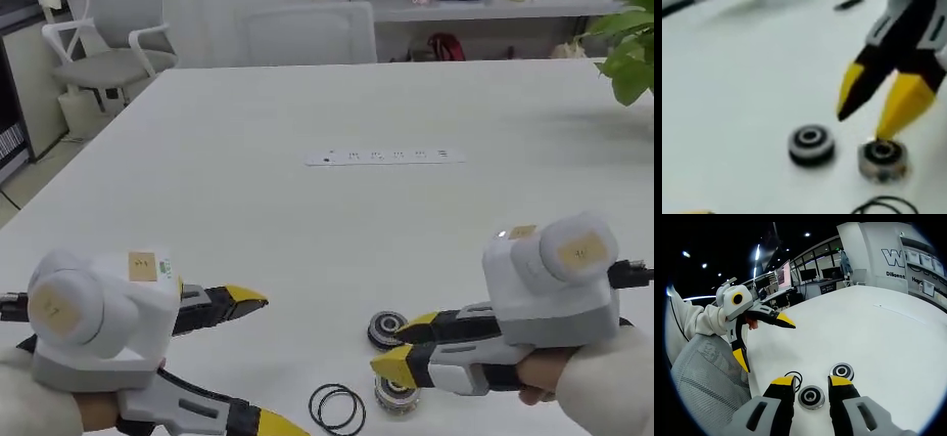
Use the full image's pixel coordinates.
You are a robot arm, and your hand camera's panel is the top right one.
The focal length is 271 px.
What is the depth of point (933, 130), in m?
0.263
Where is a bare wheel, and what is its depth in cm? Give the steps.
Location: (883, 159)
Edges: (858, 160), (906, 160)
Apparent size = 906 - 858 = 48 px
Actual size ≈ 3.9 cm
Depth = focal length * actual size / apparent size = 271 * 3.9 / 48 = 22.0 cm
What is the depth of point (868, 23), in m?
0.573
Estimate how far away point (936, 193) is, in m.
0.197
